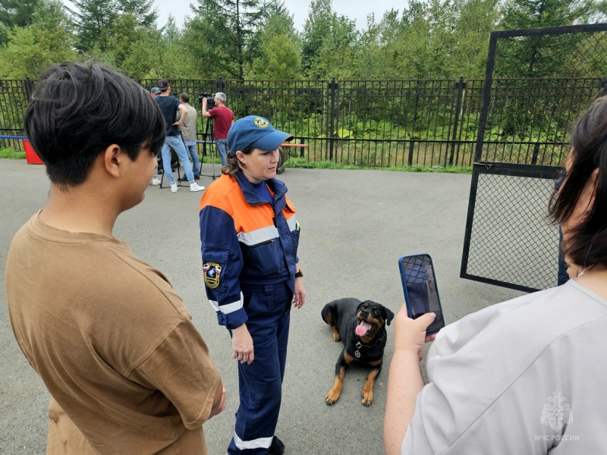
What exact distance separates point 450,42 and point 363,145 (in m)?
14.5

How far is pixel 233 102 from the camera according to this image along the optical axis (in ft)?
39.0

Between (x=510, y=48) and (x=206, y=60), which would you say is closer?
(x=510, y=48)

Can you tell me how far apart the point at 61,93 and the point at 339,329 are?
297cm

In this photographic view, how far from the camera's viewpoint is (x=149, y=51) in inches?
1025

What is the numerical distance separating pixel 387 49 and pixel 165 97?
16713mm

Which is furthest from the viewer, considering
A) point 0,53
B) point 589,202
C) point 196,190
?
point 0,53

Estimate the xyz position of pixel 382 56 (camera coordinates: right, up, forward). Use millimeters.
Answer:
(4307, 9295, 20922)

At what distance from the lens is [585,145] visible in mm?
805

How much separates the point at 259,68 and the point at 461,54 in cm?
1170

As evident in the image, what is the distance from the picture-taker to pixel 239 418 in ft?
7.03

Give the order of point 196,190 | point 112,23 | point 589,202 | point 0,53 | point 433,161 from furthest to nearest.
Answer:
1. point 112,23
2. point 0,53
3. point 433,161
4. point 196,190
5. point 589,202

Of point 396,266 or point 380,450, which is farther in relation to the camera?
point 396,266

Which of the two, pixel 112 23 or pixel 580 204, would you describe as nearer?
pixel 580 204

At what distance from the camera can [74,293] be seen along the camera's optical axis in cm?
86

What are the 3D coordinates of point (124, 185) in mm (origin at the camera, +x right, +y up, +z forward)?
(-463, 109, 998)

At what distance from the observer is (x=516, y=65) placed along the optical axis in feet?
17.9

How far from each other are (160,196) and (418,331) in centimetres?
781

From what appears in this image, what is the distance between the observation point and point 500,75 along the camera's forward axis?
9188 mm

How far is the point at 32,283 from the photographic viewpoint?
907 mm

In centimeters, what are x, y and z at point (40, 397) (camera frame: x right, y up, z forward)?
(-190, -123, 279)

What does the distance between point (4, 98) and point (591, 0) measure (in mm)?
21026

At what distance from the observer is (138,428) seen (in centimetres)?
105
